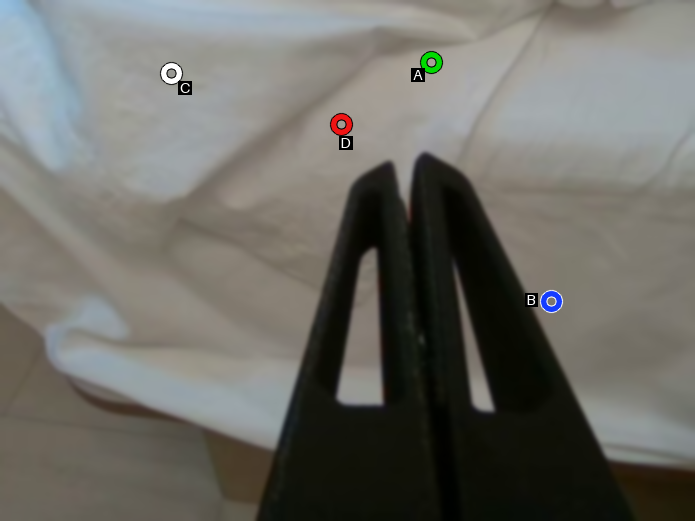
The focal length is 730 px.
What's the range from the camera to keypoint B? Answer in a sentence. From the viewpoint of this photo, keypoint B is 18.0 in away.
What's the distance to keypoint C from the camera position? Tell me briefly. From the lens, keypoint C is about 15.3 in away.
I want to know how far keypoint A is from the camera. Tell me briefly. The scene depth at keypoint A is 15.9 in.
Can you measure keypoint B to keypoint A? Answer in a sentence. A string stretched from keypoint B to keypoint A would measure 6.5 in.
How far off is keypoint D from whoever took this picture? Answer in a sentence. In this image, the depth of keypoint D is roughly 15.9 in.
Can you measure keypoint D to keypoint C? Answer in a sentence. The distance of keypoint D from keypoint C is about 3.8 in.
